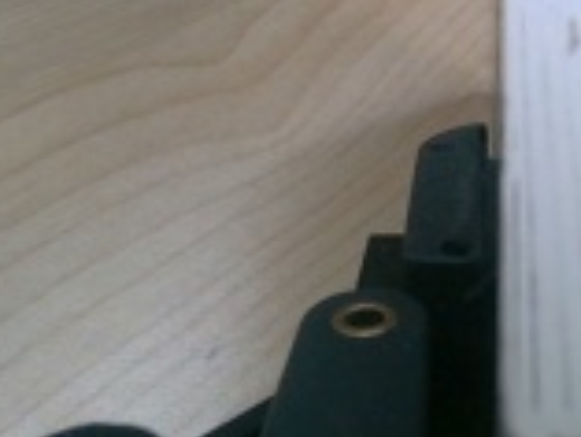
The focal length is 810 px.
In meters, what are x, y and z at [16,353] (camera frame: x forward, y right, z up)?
(0.174, -0.051, -0.026)

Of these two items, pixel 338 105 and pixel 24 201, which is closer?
pixel 24 201

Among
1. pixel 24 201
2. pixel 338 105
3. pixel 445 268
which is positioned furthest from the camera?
pixel 338 105

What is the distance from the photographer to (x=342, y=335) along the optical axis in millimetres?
74

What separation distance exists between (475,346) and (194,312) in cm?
11.0

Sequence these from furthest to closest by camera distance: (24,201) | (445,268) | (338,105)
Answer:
(338,105), (24,201), (445,268)

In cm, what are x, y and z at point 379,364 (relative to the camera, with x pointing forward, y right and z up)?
(7.0, 0.8, -1.2)

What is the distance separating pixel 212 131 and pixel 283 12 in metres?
0.05

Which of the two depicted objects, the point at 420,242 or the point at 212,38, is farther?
the point at 212,38

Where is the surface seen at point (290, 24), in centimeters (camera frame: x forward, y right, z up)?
(23.5, 0.0, 5.7)

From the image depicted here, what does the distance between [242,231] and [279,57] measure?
0.189ft

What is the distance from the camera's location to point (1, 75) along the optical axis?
20.6 cm

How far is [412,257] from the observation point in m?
0.08

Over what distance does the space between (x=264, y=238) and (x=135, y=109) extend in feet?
0.15

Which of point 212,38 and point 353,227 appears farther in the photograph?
point 212,38

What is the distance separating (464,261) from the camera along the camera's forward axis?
0.264 ft

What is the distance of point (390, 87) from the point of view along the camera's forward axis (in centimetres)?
23.2

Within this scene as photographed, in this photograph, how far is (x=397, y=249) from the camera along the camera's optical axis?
0.09m

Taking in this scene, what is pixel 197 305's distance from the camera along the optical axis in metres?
0.19

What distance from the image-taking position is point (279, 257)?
0.20 meters

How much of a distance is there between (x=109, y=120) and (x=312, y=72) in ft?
0.18

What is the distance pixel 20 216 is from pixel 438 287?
0.13 metres

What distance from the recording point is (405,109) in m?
0.23
